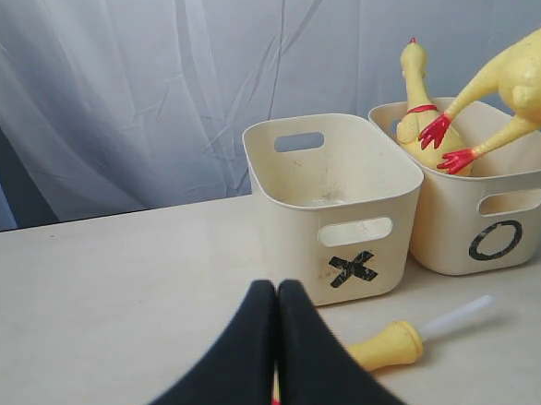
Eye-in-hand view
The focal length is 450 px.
Must the end effector translate rightward to align with the chicken near (529, 73)? -> yep
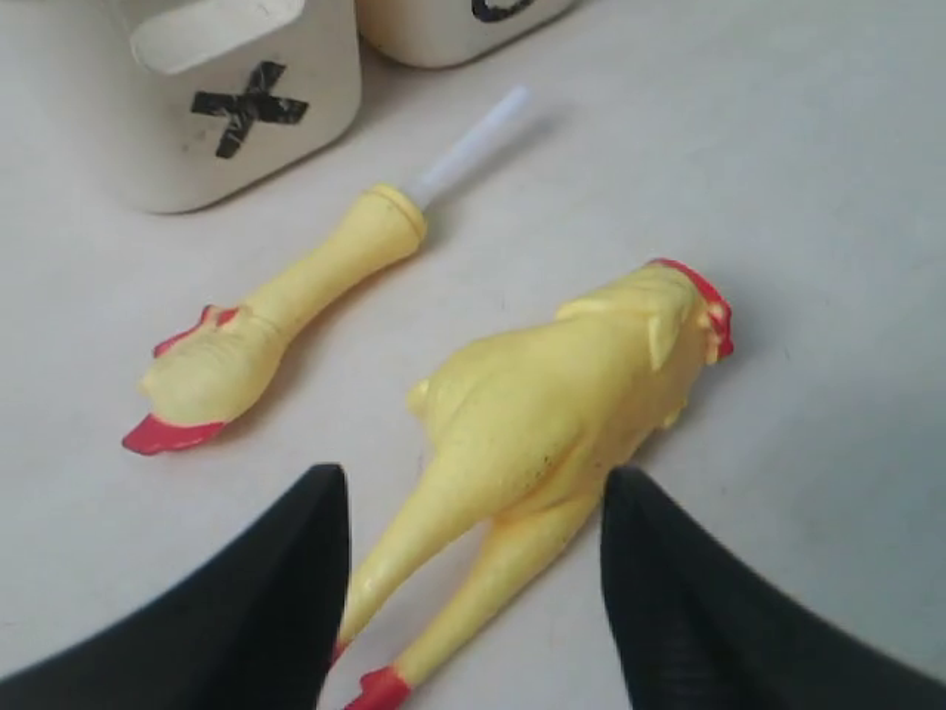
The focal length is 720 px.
Must the end effector translate rightward to align with the chicken near (534, 410)? -> yep
